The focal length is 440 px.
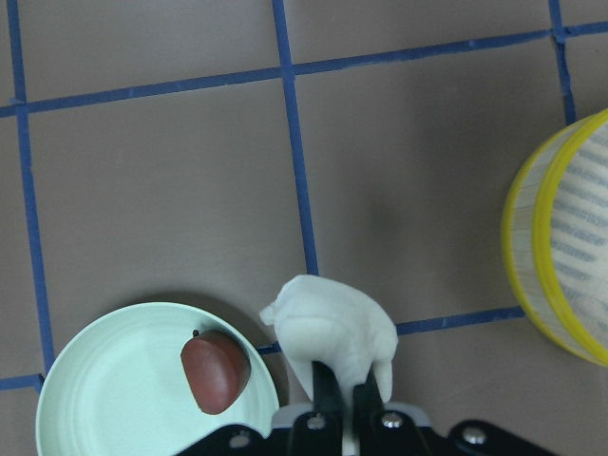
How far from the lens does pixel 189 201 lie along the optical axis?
39.0 cm

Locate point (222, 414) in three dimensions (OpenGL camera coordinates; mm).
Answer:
(-72, -159, -379)

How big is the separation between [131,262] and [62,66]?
0.19 meters

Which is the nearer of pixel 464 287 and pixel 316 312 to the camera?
pixel 316 312

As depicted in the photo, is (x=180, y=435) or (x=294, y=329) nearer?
(x=294, y=329)

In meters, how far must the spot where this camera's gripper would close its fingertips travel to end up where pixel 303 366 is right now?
0.02

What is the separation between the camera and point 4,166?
1.280ft

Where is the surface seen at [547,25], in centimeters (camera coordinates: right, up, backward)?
(21.6, 18.3, -39.3)

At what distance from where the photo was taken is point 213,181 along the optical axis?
0.39m

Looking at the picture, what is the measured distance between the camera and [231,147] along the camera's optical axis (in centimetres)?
39.1

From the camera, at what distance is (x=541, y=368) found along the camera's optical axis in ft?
1.26

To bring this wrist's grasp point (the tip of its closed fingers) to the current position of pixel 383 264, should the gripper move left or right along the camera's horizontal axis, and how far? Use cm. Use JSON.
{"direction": "right", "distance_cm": 5.5}

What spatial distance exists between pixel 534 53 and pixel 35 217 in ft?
1.53

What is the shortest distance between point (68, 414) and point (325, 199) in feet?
0.93

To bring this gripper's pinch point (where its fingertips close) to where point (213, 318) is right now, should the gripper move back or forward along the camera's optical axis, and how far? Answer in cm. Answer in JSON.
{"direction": "forward", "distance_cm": 20.0}

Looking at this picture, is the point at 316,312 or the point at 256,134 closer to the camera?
the point at 316,312

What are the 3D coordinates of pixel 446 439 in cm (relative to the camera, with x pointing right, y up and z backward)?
(3.5, -5.2, -10.9)

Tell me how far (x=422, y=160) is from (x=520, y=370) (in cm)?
20.3

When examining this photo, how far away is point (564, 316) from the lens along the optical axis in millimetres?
317

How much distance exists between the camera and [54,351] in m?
0.39

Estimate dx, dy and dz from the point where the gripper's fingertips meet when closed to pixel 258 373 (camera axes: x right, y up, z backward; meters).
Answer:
(-0.052, -0.063, -0.209)

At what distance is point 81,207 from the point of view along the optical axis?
39.0 cm

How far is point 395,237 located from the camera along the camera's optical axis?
38.8 cm

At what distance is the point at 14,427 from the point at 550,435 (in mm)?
469

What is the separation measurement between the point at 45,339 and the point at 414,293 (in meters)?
0.33
